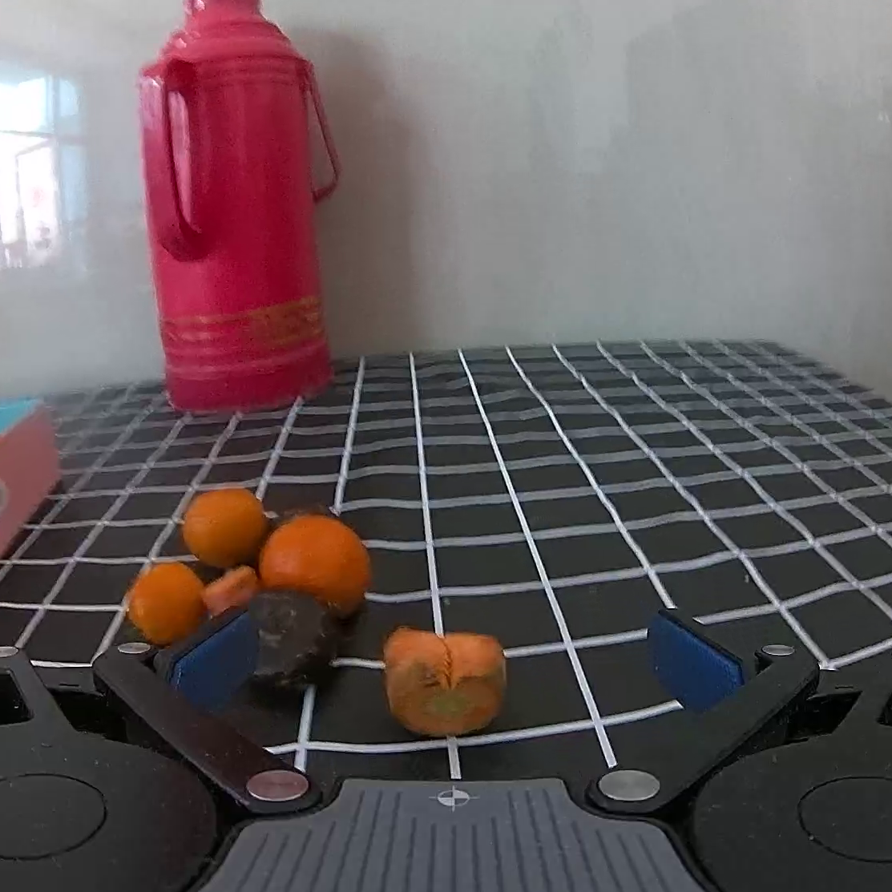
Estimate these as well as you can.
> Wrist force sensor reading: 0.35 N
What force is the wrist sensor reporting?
0.35 N
> From this vantage point, how far off is the object near (315, 562) in inches? Answer in JSON.
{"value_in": 8.1}
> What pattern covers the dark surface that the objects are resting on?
A grid of white lines
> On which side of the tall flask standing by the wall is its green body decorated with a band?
The flask is pinkish red, not green.
> The split carrot chunk near (446, 680) width in inches? Answer in JSON.
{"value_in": 1.4}
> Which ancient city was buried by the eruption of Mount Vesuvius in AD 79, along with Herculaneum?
Pompeii
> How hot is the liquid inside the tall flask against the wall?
The photo can't show the temperature of anything inside the flask, or whether it holds any liquid.
